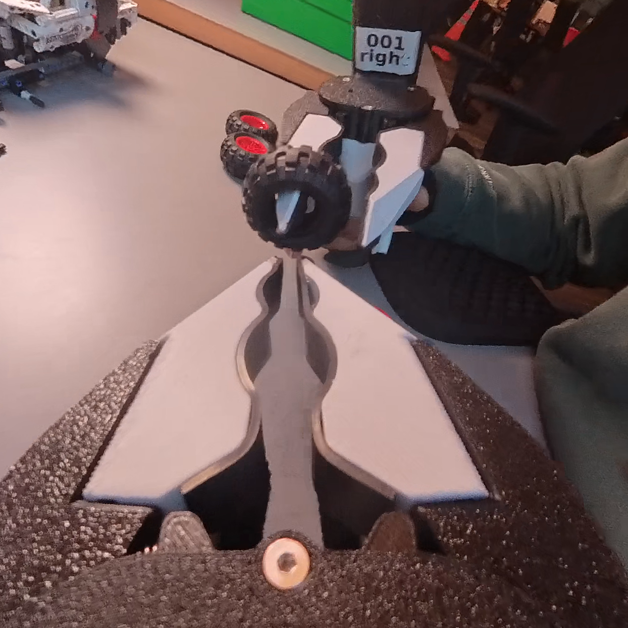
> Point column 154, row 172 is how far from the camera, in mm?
I'd say 340 mm.
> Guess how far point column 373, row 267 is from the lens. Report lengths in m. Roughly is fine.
0.36 m.
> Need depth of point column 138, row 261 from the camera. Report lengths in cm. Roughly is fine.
Roughly 27 cm from the viewpoint.
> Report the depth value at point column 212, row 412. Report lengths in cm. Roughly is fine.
About 8 cm.
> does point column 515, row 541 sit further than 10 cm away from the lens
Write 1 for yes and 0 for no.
0
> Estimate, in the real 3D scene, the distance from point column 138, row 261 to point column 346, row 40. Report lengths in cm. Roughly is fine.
Roughly 61 cm in a straight line.
